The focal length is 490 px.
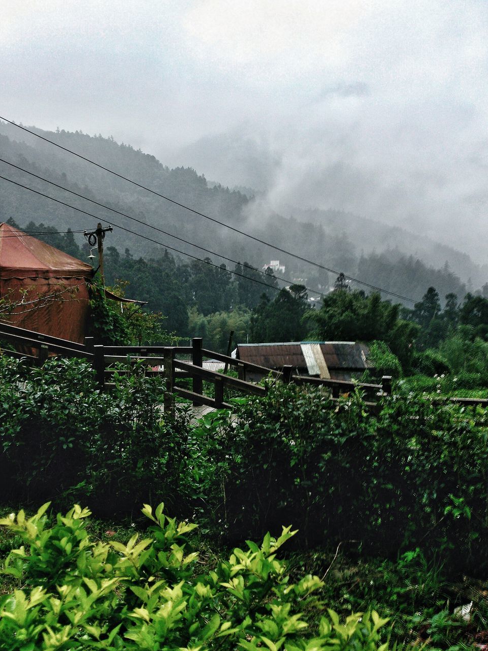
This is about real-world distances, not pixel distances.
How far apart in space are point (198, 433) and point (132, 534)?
0.84m

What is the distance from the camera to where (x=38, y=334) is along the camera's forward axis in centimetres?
805

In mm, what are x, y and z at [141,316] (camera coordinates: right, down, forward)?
(-5334, -486, 25560)

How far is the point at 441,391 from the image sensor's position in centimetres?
335

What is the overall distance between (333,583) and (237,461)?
950 mm

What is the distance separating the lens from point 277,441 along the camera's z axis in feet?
10.8

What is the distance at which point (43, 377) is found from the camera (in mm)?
4245

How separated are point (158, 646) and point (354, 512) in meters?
2.19

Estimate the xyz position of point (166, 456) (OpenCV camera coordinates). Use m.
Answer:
(-0.60, 1.01, 3.80)

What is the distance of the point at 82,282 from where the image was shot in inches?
535

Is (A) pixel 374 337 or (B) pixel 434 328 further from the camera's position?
(B) pixel 434 328

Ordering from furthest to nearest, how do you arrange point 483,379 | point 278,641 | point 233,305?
point 233,305 → point 483,379 → point 278,641

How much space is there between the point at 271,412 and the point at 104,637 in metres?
2.00

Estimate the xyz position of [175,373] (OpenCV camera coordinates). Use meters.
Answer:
(-0.88, 0.62, 6.33)

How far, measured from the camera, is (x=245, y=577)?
149 cm

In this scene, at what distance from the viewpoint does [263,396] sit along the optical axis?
11.6 ft

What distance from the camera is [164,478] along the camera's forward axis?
375 centimetres

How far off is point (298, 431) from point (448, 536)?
1.07 m

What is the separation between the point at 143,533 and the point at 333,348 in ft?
80.9

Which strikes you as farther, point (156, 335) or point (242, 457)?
point (156, 335)

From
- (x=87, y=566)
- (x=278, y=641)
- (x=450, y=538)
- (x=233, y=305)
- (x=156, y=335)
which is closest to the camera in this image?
(x=278, y=641)

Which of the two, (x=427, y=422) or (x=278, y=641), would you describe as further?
(x=427, y=422)

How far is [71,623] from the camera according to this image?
1.32 metres
